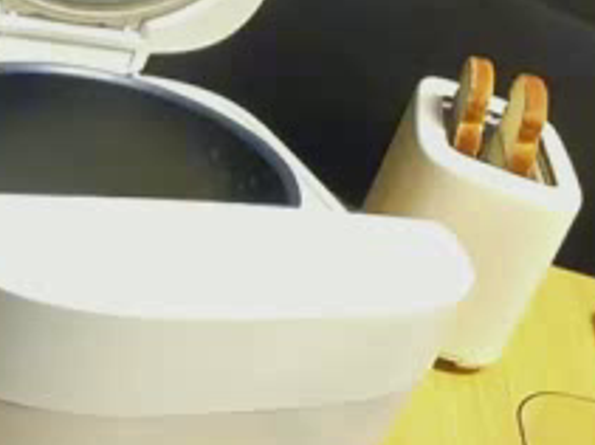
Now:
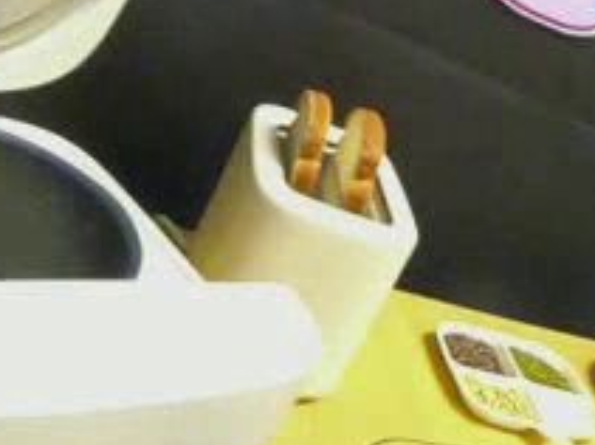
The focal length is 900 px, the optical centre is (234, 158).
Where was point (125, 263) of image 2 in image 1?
[283, 202]
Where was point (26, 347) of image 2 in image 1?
[175, 260]
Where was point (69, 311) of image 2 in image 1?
[223, 229]
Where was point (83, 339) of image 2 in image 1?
[237, 256]
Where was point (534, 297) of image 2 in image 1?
out of view
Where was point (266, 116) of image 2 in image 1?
[430, 88]
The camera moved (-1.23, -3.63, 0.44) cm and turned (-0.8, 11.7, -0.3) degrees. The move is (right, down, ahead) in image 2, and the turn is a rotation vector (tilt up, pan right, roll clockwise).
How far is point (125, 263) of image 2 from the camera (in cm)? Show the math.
Match in image 1: (283, 202)
Lens distortion: too large to triangulate
Depth by eye ≈ 45.0 cm
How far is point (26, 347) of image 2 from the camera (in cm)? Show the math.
Match in image 1: (175, 260)
Lens distortion: too large to triangulate
Depth by eye ≈ 28.2 cm
